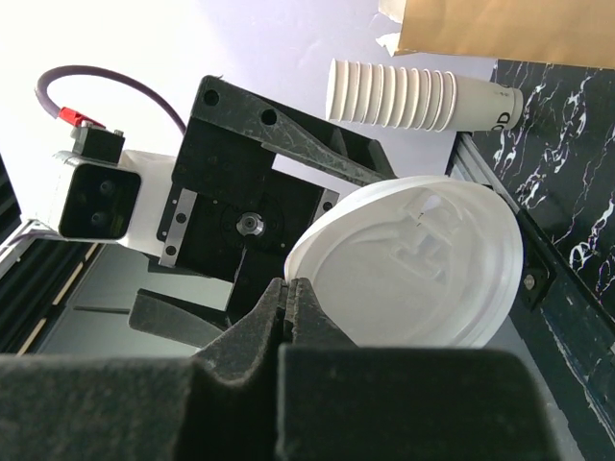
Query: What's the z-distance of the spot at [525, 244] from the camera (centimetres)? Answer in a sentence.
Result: Seen from the camera, the spot at [525, 244] lies at a depth of 56.9 centimetres.
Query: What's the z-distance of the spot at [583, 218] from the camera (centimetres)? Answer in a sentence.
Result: Seen from the camera, the spot at [583, 218] lies at a depth of 46.0 centimetres.
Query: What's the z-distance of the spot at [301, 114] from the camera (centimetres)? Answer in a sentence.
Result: Seen from the camera, the spot at [301, 114] lies at a depth of 22.7 centimetres.
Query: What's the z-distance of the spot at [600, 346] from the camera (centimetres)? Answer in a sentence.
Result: Seen from the camera, the spot at [600, 346] lies at a depth of 42.3 centimetres.
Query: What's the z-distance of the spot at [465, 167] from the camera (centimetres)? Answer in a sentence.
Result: Seen from the camera, the spot at [465, 167] lies at a depth of 79.7 centimetres.
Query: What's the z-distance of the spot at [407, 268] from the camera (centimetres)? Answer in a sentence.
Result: Seen from the camera, the spot at [407, 268] lies at a depth of 15.8 centimetres.
